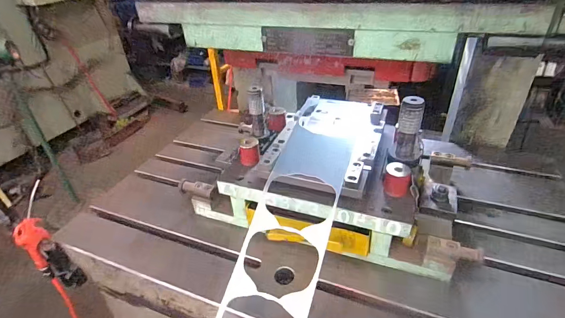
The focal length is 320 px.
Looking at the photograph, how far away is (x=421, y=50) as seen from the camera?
0.44 metres

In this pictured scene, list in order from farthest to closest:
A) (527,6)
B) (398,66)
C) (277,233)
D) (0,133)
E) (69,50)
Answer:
1. (69,50)
2. (0,133)
3. (277,233)
4. (398,66)
5. (527,6)

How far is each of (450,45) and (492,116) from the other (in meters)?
0.70

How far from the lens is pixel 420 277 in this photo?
67.3 centimetres

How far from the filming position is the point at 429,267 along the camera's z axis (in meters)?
0.66

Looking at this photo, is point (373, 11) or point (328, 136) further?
point (328, 136)

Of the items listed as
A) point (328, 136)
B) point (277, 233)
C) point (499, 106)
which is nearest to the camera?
point (277, 233)

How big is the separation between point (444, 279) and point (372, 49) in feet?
1.61

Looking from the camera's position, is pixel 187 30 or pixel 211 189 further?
pixel 211 189

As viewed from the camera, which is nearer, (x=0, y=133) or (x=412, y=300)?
(x=412, y=300)

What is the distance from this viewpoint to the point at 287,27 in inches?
19.46

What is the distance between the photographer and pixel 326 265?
685 millimetres

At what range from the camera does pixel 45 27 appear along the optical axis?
2173mm

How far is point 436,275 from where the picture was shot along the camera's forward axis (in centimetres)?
65.8

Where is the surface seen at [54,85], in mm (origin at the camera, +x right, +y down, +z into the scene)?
(-1660, -533, 2342)

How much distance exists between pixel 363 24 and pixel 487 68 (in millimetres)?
680

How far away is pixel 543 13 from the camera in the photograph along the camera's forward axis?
14.67 inches

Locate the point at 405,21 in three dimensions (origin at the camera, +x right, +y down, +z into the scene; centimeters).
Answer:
(16.5, -18.3, 43.0)

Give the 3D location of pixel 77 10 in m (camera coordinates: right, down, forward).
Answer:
(-1.489, -1.077, 2.326)

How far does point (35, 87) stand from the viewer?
2.17m

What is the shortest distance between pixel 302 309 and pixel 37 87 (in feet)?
8.18

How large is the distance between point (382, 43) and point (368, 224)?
1.176 ft

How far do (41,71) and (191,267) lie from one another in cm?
221.8
